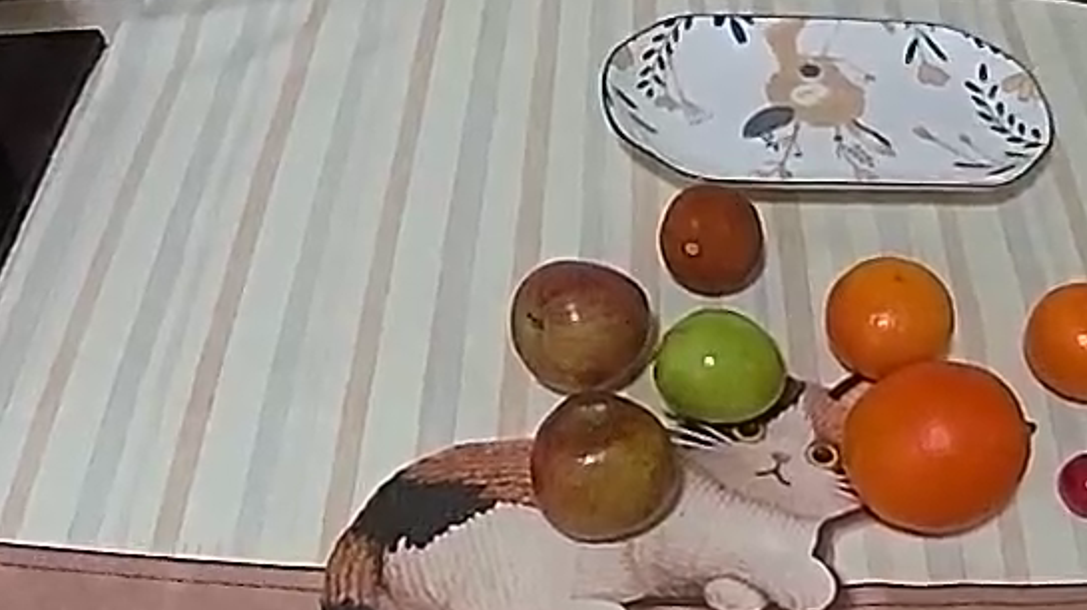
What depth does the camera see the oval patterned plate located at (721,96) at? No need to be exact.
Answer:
29 in.
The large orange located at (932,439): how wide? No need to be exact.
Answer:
3 in.
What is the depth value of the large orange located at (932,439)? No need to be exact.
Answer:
21 in.
